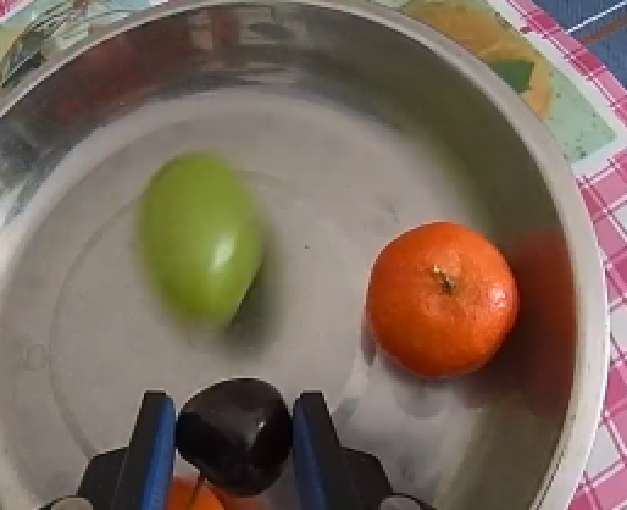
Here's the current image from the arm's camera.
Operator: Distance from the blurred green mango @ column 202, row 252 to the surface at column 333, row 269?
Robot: 4.4cm
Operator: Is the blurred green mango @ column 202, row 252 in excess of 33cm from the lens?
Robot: no
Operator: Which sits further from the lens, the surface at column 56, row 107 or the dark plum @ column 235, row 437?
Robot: the surface at column 56, row 107
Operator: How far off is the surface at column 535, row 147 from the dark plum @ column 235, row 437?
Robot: 10.5cm
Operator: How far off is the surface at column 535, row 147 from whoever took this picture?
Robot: 13.6cm
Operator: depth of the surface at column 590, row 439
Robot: 10.6cm
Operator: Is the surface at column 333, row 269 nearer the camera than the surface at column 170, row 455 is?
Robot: no
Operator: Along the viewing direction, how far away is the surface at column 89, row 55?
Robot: 18.5cm
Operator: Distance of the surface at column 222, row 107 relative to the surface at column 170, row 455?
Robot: 13.6cm
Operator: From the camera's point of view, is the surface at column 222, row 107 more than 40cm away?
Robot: no
